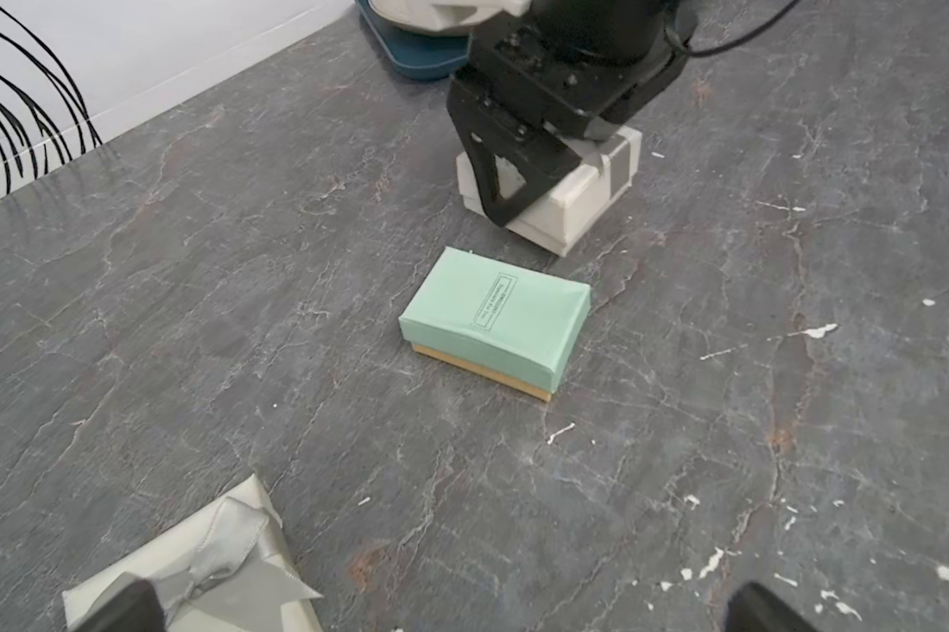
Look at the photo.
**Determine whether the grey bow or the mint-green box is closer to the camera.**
grey bow

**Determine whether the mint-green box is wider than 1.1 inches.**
yes

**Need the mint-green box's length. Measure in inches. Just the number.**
3.2

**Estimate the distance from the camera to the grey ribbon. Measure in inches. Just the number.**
12.6

